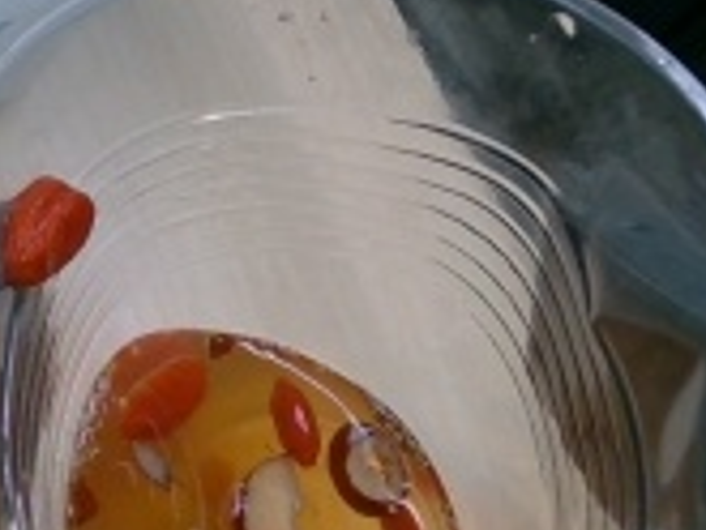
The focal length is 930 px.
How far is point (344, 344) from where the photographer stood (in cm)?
16.4

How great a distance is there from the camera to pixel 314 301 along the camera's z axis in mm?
166

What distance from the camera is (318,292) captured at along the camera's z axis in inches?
6.55

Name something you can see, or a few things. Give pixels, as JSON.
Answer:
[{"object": "clear plastic cup", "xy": [361, 335]}]

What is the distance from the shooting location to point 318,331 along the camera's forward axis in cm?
16.5
